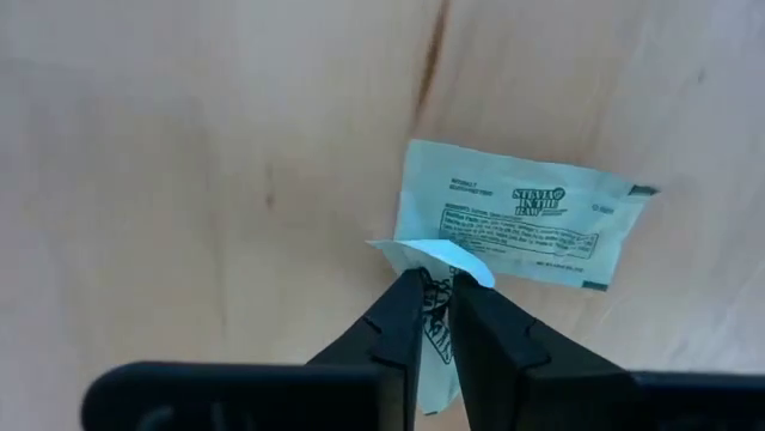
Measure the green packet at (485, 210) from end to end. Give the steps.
True size ≈ 6.3 cm
Endpoints: (400, 196), (626, 235)
Size in the image = √((626 − 400)² + (235 − 196)²) = 229 px
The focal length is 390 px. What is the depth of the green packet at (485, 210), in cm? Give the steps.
Depth = focal length × true size / size in the image = 390 × 6.3 / 229 = 10.7 cm
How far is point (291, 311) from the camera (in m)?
0.12
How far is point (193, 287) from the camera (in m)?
0.12
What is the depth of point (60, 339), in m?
0.12
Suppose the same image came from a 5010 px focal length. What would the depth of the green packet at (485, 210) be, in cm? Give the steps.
Depth = focal length × true size / size in the image = 5010 × 6.3 / 229 = 137.8 cm
